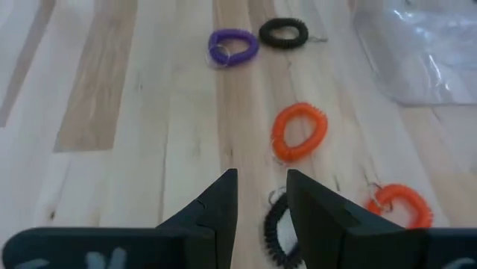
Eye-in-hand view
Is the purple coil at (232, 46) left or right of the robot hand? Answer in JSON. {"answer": "left"}
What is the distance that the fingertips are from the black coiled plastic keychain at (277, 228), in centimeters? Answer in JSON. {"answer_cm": 8.3}
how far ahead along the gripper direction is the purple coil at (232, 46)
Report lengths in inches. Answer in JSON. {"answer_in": 7.1}
